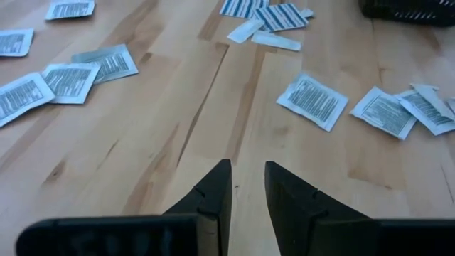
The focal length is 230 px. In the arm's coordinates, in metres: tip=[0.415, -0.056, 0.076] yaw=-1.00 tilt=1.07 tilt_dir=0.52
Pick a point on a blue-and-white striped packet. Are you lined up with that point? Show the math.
Blue-and-white striped packet: pixel (281, 17)
Going straight down, the gripper lands at: (235, 217)
Gap right in the image ≈ 0.064 m
Gap up in the image ≈ 0.267 m
Image right, in the arm's axes = (cos(yaw), sin(yaw)) = (cos(-1.00), sin(-1.00)) = (0.540, -0.841)
Image up, in the arm's axes = (-sin(yaw), cos(yaw)) = (0.841, 0.540)
Move = gap right × image right + gap up × image up = 0.064 × (0.540, -0.841) + 0.267 × (0.841, 0.540) = (0.259, 0.090) m
Goal = tip + move = (0.415, -0.056) + (0.259, 0.090) = (0.674, 0.034) m
Length of the move = √(0.259² + 0.090²) = 0.274 m
Lined up (within 0.02 m)? 0.274 ≥ 0.02, so no
